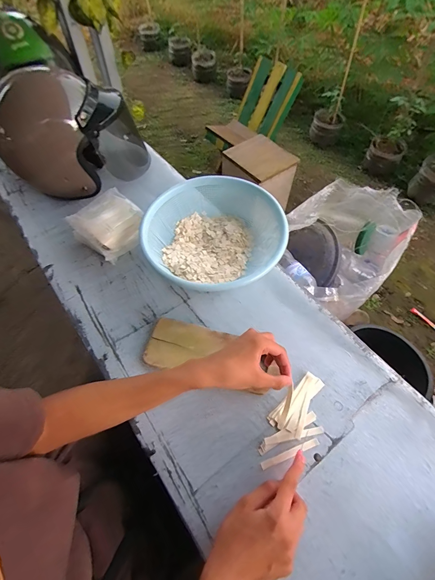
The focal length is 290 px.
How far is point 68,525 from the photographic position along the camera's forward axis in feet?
1.033

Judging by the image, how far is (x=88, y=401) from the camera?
38.7 centimetres

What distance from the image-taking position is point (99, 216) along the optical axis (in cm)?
60.2

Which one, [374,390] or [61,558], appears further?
[374,390]

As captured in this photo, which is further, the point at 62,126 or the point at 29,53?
the point at 29,53

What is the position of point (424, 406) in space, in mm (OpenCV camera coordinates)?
(338, 190, 474)

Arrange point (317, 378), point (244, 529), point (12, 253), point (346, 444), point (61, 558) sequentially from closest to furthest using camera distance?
point (61, 558)
point (244, 529)
point (346, 444)
point (317, 378)
point (12, 253)

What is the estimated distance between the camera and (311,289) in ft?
2.241

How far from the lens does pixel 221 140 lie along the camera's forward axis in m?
1.988

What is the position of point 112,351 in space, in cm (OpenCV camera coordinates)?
(-19.2, 11.2, 53.1)

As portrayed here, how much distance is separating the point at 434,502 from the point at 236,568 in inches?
11.50

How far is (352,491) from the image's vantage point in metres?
0.412

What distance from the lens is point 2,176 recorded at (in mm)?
828

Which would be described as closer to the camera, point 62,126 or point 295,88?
point 62,126

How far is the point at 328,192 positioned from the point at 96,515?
0.831 m

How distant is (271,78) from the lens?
6.318 feet

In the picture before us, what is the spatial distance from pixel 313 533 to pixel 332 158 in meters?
2.649

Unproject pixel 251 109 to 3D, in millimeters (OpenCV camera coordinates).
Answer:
(244, -1299, 2088)

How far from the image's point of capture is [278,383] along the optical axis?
41.1 cm

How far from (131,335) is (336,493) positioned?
412 mm

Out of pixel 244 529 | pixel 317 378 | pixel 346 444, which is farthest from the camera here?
pixel 317 378

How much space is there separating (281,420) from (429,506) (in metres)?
0.220

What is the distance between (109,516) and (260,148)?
1.597m
